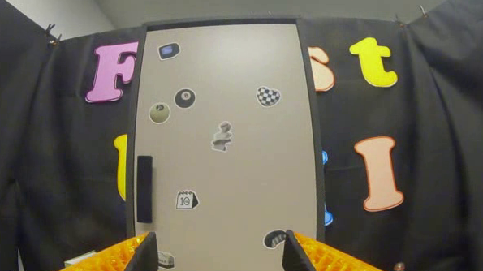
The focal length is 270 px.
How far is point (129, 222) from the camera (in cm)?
46.6
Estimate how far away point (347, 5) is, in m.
1.959
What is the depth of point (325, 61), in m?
1.017
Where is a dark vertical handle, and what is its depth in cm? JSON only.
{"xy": [144, 189], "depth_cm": 46.8}
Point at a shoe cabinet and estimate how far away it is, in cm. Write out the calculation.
Position in the image: (226, 178)
Edge pixels: (131, 178), (322, 176)
Apparent size = sqrt((322 - 131)^2 + (178 - 176)^2) = 191 px
Real size ≈ 35.6 cm
Distance = focal length * real size / apparent size = 270 * 35.6 / 191 = 50.3 cm
